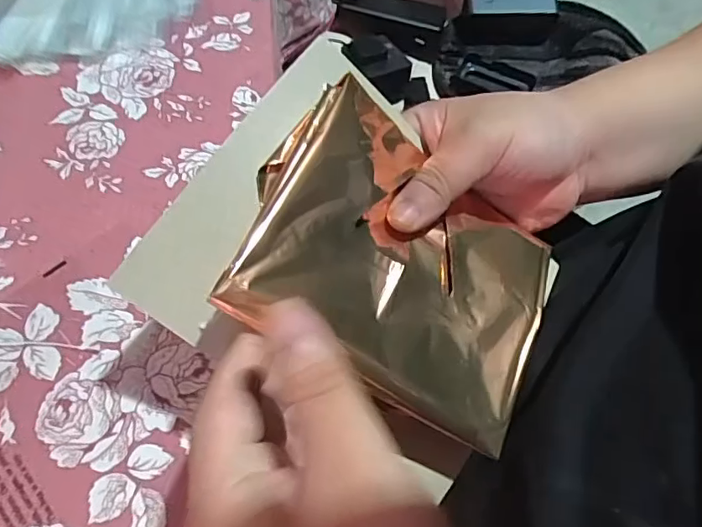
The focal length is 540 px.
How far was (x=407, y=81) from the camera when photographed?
745 millimetres

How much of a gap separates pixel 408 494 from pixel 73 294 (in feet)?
0.786

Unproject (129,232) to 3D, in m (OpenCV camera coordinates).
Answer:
(-0.133, -0.019, 0.325)

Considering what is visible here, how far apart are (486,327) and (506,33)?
655 millimetres

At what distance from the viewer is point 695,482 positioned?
21.2 centimetres

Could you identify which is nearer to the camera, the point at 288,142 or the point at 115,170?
the point at 288,142

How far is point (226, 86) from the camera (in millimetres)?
362

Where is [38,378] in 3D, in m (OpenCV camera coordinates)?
(-0.171, 0.063, 0.297)

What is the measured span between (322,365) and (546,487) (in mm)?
145

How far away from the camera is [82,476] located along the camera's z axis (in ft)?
0.926

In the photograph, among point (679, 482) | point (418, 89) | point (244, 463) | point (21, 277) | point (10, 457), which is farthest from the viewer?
point (418, 89)

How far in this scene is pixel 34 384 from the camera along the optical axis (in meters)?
0.296

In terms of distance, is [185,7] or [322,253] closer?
[322,253]

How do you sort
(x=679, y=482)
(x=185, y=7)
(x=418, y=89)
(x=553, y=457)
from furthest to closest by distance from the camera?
(x=418, y=89) > (x=185, y=7) > (x=553, y=457) > (x=679, y=482)

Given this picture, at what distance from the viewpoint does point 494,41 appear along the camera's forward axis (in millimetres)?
800

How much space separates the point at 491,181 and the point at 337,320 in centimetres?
11.5

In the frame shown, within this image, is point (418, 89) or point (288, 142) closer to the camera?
point (288, 142)

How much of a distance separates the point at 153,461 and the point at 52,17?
29.2 cm

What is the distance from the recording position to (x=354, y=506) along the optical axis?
0.507 feet

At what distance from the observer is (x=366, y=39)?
742mm

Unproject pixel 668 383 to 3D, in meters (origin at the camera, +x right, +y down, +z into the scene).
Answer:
(0.138, 0.052, 0.236)

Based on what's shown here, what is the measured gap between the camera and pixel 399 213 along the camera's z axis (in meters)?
0.271

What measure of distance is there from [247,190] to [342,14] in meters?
0.616
